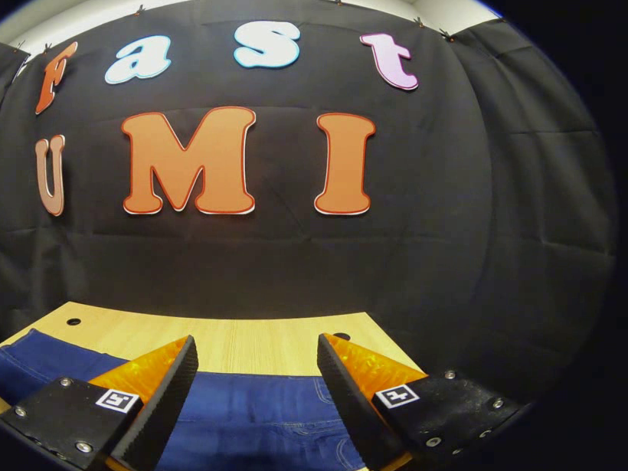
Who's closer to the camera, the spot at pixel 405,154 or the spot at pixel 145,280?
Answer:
The spot at pixel 145,280.
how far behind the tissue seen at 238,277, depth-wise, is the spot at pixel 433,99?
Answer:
This photo doesn't show any tissue.
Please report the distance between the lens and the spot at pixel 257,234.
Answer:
Roughly 553 millimetres.
